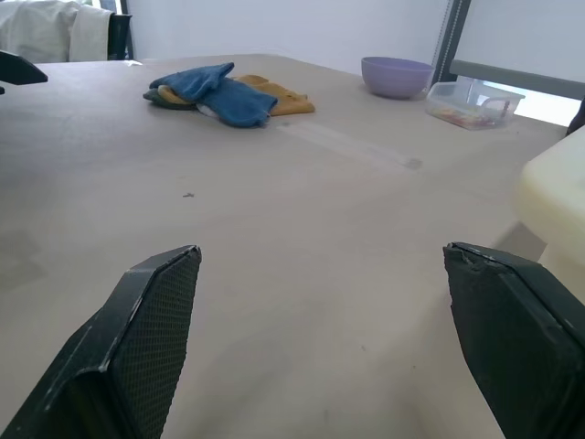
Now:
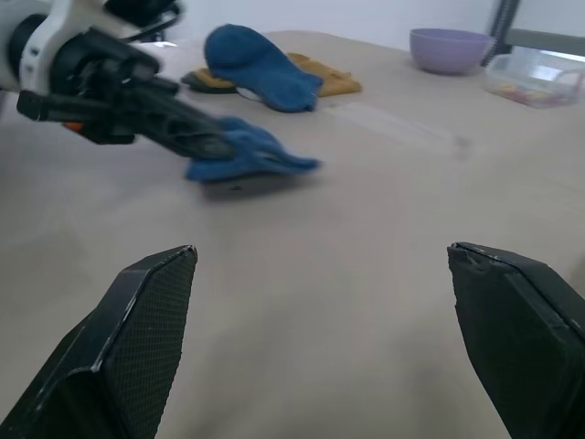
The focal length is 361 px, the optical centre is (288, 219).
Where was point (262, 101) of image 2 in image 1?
[217, 118]
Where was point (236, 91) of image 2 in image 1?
[195, 107]
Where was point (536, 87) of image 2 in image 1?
[469, 111]
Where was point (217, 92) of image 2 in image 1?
[176, 108]
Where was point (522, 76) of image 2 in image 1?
[457, 101]
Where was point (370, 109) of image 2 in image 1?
[321, 127]
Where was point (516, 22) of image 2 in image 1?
[458, 55]
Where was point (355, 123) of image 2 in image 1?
[305, 140]
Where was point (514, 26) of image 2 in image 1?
[456, 58]
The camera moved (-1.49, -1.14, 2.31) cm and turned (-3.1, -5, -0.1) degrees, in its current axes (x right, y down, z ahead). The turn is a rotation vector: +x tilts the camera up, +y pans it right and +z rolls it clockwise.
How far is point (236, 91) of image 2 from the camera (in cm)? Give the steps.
Same point in image 1: (195, 107)
Lens distortion: small
With the camera's turn undone = (195, 107) rotated by (3.1, 5, 0.1) degrees = (227, 87)
Shift in x = 227 - 236 = -9 px, too small to triangulate
Depth: about 44.3 cm
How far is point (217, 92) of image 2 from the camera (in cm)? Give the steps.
Same point in image 1: (176, 108)
Lens distortion: small
With the camera's turn undone = (176, 108) rotated by (3.1, 5, 0.1) degrees = (208, 89)
Shift in x = 208 - 217 = -9 px, too small to triangulate
Depth: about 44.1 cm
